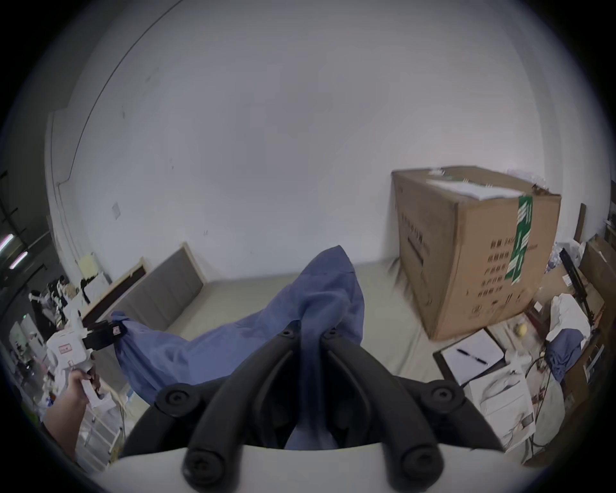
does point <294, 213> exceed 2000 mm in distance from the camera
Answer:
no
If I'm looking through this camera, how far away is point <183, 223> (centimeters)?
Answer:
About 120.1 cm.
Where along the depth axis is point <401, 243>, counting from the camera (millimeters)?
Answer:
Close to 947 mm.
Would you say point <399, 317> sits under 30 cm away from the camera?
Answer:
no
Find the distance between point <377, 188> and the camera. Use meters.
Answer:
Its depth is about 0.882 m.
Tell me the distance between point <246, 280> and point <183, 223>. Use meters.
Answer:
The distance is about 0.675 m.
